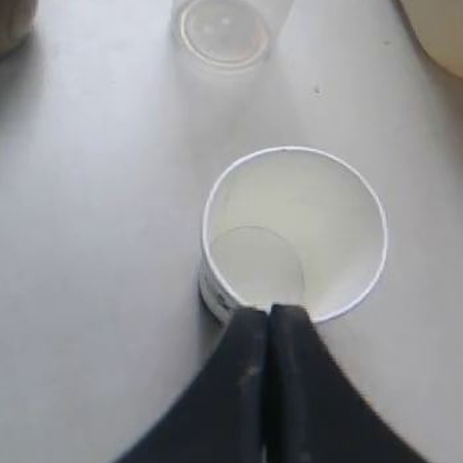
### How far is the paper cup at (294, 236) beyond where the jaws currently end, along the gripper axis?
7.7 in

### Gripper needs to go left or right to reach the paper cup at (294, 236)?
right

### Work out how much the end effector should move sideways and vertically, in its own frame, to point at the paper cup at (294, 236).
right 0.5 in; down 2.7 in

